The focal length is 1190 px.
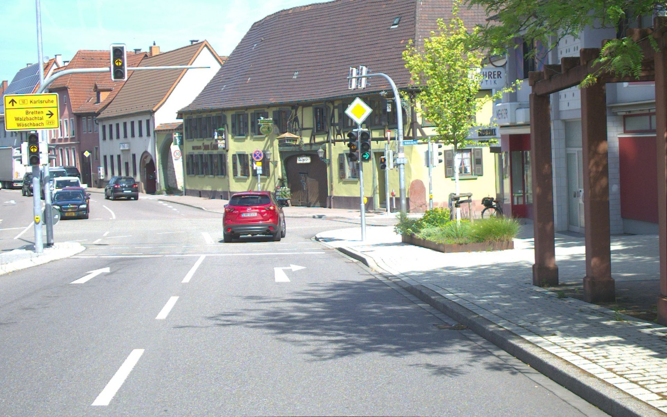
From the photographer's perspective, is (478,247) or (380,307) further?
(478,247)

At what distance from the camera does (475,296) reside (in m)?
16.0

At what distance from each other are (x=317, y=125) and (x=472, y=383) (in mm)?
59203

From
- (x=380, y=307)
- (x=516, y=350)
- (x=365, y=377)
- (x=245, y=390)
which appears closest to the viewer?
(x=245, y=390)

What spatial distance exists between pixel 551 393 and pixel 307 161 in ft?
204

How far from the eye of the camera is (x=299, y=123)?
71.0m

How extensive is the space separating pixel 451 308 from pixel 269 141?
194 feet

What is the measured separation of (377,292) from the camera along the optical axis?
60.2ft

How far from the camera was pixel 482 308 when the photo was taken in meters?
14.5

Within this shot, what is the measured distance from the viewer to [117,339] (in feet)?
41.2

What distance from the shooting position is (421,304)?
646 inches

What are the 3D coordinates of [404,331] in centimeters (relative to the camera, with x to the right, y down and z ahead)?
(82, 141, 1324)

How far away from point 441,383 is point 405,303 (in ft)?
22.2

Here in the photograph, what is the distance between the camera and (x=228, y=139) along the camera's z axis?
75540 mm

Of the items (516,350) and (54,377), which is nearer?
(54,377)

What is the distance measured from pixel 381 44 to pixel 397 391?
58337mm

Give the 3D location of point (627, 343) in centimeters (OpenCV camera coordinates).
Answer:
(270, 126, 1086)

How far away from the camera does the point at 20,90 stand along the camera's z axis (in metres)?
33.7

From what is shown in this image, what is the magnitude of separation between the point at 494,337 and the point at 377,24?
185 feet

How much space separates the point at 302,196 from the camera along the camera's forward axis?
70729 mm

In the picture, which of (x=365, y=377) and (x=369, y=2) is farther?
(x=369, y=2)

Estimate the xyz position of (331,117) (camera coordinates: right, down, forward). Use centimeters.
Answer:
(-1, -487, 6750)

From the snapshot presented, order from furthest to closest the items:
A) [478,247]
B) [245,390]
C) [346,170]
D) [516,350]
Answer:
[346,170]
[478,247]
[516,350]
[245,390]
